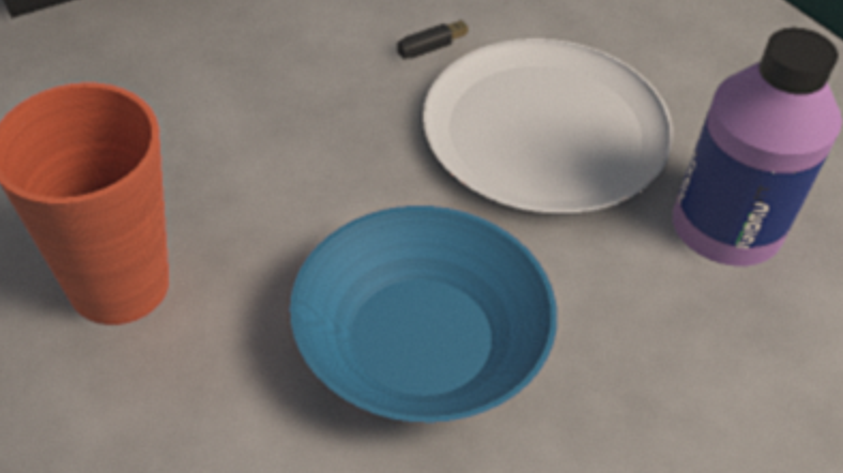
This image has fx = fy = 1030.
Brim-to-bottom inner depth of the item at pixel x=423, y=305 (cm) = 2.4
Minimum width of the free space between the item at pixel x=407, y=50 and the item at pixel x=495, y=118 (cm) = 2.1
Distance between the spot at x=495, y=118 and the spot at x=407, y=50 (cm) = 7.2
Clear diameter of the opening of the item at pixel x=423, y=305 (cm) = 11.6
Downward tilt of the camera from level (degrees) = 50
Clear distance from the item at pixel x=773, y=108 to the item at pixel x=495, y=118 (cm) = 1.4
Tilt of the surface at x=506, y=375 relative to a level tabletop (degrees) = 44
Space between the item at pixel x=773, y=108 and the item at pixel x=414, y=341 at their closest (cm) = 9.1
